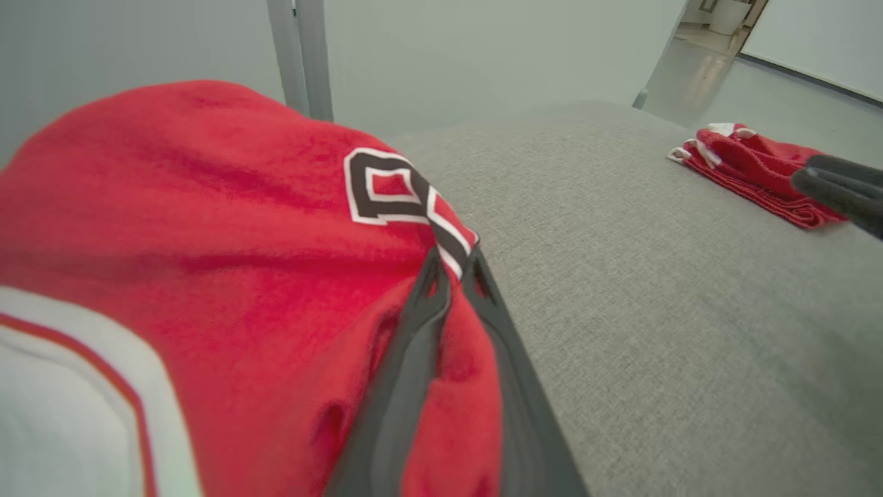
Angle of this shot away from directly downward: 47 deg
